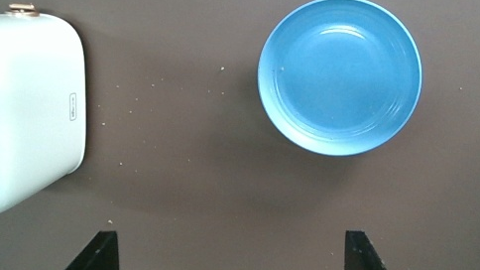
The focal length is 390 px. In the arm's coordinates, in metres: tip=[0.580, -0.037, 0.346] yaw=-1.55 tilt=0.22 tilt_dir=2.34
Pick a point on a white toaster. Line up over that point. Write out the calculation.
White toaster: pixel (7, 112)
Where the gripper would land: (292, 78)
Offset right in the picture ≈ -0.290 m
Offset up in the picture ≈ -0.011 m
Picture right, in the arm's axes = (cos(yaw), sin(yaw)) = (cos(-1.55), sin(-1.55)) = (0.021, -1.000)
Picture up, in the arm's axes = (-sin(yaw), cos(yaw)) = (1.000, 0.021)
Move = offset right × picture right + offset up × picture up = -0.290 × (0.021, -1.000) + (-0.011) × (1.000, 0.021) = (-0.017, 0.290) m
Target = tip + move = (0.580, -0.037) + (-0.017, 0.290) = (0.563, 0.253) m
Distance to move = √((-0.017)² + 0.290²) = 0.290 m
Lined up before the move (within 0.02 m)? 0.290 ≥ 0.02, so no
